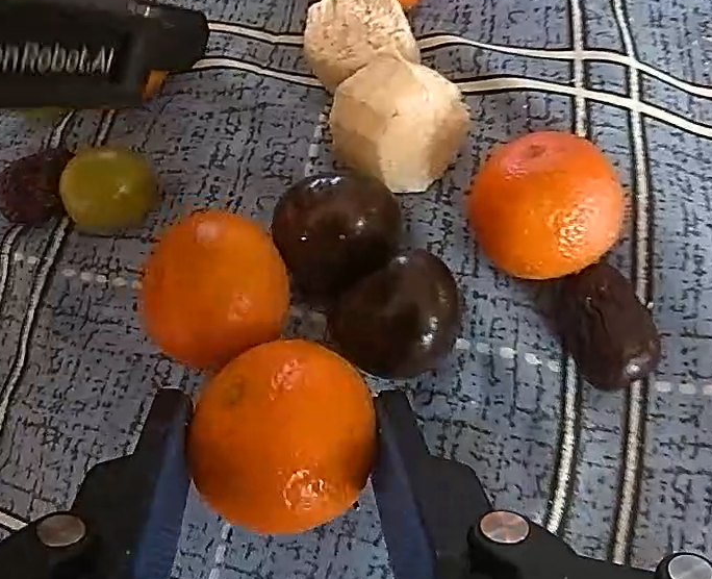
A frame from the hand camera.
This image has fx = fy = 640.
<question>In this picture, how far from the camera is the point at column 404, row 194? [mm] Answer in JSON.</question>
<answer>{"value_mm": 153}</answer>
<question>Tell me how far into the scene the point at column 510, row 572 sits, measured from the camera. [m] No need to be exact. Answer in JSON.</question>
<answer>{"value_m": 0.08}</answer>
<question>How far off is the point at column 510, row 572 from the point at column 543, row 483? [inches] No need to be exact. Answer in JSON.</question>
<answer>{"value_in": 2}</answer>
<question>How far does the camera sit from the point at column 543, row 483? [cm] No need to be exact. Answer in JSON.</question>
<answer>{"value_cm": 13}</answer>
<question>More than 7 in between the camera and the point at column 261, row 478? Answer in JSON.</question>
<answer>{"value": false}</answer>
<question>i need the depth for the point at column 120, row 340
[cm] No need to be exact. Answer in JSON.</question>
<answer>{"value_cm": 15}</answer>
